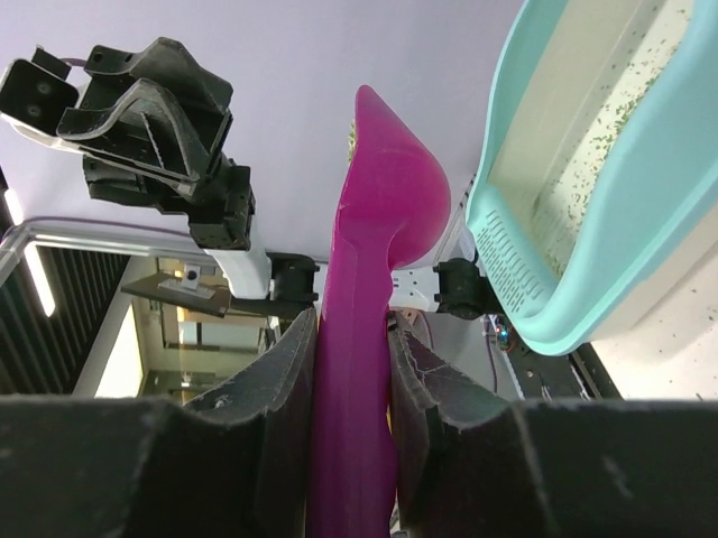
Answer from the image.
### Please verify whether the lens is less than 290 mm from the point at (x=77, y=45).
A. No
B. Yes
A.

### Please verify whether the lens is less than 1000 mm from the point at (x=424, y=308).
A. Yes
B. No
A.

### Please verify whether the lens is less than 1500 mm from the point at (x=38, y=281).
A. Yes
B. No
B.

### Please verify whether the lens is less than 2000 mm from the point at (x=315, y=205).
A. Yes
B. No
A.

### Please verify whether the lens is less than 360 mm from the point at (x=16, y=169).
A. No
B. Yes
A.

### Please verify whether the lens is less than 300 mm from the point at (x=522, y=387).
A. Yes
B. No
B.

